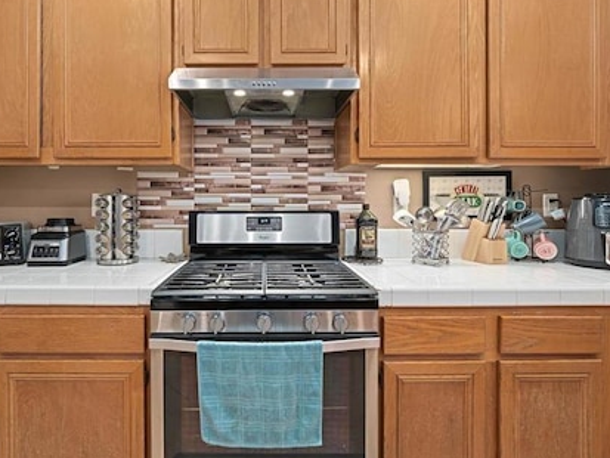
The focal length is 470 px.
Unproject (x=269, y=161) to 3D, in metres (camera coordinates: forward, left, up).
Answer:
(2.29, 0.18, 0.33)

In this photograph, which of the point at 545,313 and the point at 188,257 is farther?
the point at 188,257

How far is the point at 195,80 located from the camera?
1723mm

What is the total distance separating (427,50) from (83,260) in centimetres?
177

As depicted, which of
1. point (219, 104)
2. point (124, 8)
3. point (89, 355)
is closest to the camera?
point (89, 355)

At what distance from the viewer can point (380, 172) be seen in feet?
7.66

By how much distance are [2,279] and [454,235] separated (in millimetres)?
1942

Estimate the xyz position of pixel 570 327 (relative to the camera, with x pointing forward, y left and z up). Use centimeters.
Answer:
(167, -87, -32)

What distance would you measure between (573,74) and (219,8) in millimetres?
1461

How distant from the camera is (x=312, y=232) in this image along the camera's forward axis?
2.20m

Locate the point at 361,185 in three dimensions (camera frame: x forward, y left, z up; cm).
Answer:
(233, -26, 21)

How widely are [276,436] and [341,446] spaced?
0.23 m

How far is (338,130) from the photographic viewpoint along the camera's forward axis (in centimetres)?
222

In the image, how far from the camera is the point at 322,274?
1.85m

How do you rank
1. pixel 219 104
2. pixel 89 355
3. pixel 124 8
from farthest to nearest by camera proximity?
1. pixel 219 104
2. pixel 124 8
3. pixel 89 355

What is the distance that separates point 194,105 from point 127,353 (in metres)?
1.18

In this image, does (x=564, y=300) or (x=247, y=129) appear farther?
(x=247, y=129)

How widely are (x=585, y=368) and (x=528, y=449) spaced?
0.33 metres

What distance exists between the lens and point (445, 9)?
1.95 m

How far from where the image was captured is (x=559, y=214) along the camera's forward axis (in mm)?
2325

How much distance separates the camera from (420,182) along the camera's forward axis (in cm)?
234

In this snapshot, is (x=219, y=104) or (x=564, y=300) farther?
(x=219, y=104)

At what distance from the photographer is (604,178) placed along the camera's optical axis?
241cm
